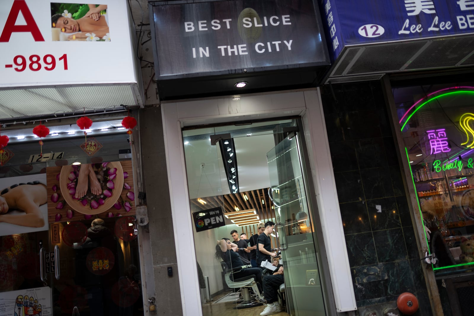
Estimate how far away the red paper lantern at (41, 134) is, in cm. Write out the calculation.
Endpoints: (48, 128), (40, 154)
Real span ≈ 28.0 cm
Span in pixels = √((48 − 40)² + (154 − 128)²) = 27 px
Focal length ≈ 360 px
Depth = focal length × real span / span in pixels = 360 × 28.0 / 27 = 373.3 cm
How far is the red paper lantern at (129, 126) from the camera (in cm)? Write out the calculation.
Endpoints: (129, 116), (129, 134)
Real span ≈ 19.5 cm
Span in pixels = 134 − 116 = 18 px
Depth = focal length × real span / span in pixels = 360 × 19.5 / 18 = 390.0 cm
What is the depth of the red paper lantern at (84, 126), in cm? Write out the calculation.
Endpoints: (76, 121), (86, 142)
Real span ≈ 23.3 cm
Span in pixels = √((86 − 76)² + (142 − 121)²) = 23 px
Depth = focal length × real span / span in pixels = 360 × 23.3 / 23 = 364.7 cm
